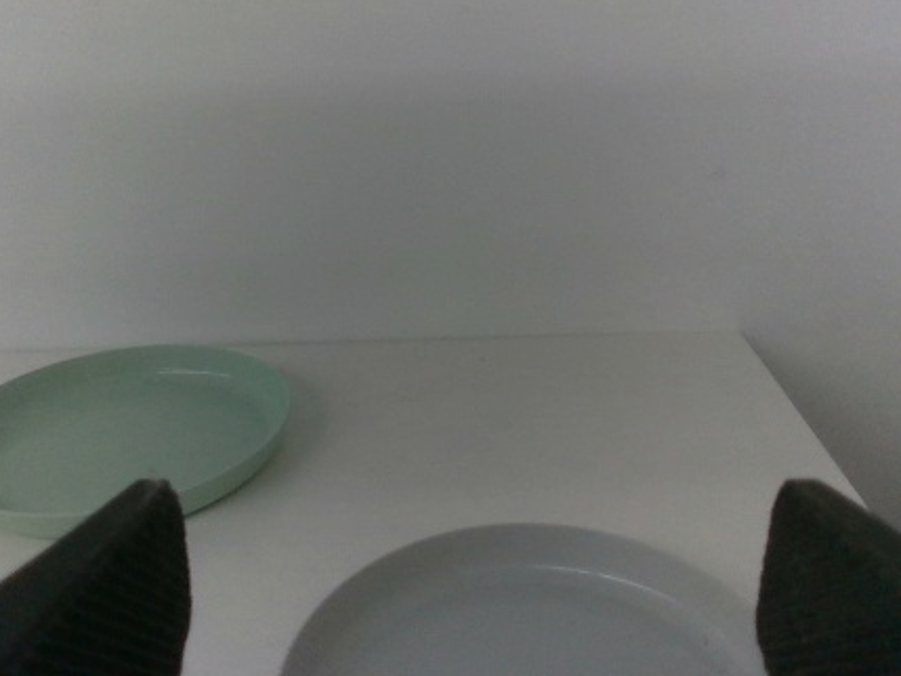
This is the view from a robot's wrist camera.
[request] What advance is still needed to bring the fingertips level with the grey bowl located at (519, 603), in centimetres?
[reply] Approx. 22.7 cm.
[request] teleop check: sideways distance from claw to the grey bowl located at (519, 603), in centimetres?
[reply] 3.2 cm right or so.
[request] up or down in the picture so the gripper points at the grey bowl located at (519, 603)
[reply] Down, in the image.
